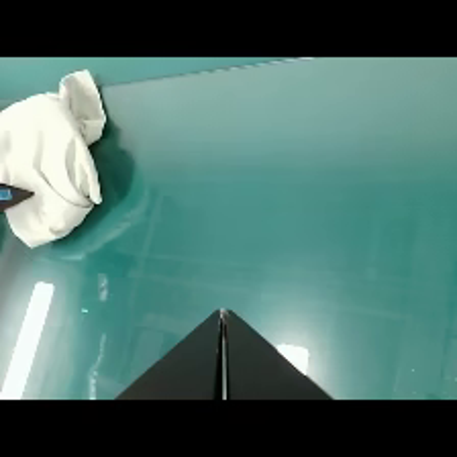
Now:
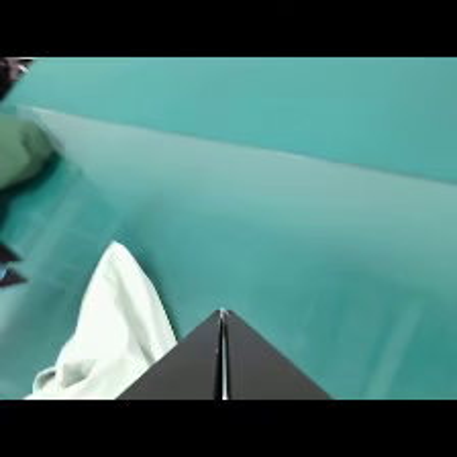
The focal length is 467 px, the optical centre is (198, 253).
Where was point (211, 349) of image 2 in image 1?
on the gripper
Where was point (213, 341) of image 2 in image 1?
on the gripper
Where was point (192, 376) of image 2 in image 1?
on the gripper
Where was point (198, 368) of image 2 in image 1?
on the gripper
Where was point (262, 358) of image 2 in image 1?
on the gripper
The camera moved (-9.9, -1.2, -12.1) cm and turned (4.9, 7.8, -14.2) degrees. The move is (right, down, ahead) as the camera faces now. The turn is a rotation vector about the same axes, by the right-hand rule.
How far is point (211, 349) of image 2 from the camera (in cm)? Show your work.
Same point in image 1: it moves with the camera, so can't triangulate
Depth ~ 13.2 cm
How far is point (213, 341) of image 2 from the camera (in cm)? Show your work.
Same point in image 1: it moves with the camera, so can't triangulate
Depth ~ 13.7 cm
